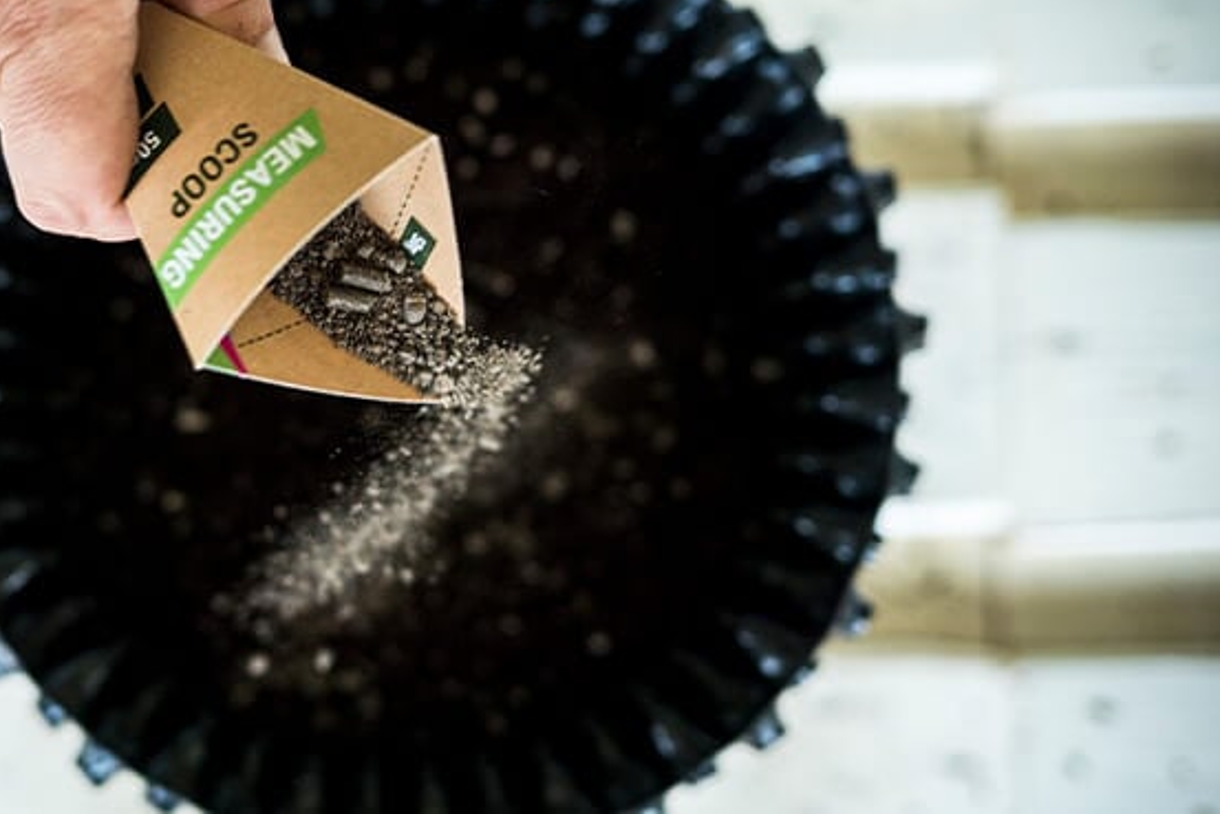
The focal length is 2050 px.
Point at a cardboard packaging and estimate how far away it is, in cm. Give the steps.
Pixel: (272, 199)
Edges: (148, 5), (396, 398)
Size in pixels = √((396 - 148)² + (398 - 5)²) = 465 px
Actual size ≈ 11.5 cm
Distance from the camera = focal length · actual size / size in pixels = 2050 · 11.5 / 465 = 50.7 cm
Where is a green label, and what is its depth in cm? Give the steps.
Pixel: (237, 204)
Edges: (162, 287), (316, 115)
Size in pixels = √((316 - 162)² + (287 - 115)²) = 231 px
Actual size ≈ 5.6 cm
Distance from the camera = focal length · actual size / size in pixels = 2050 · 5.6 / 231 = 49.7 cm
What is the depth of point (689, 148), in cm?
67.5
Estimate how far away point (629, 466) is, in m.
0.699
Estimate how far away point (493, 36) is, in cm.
68.9
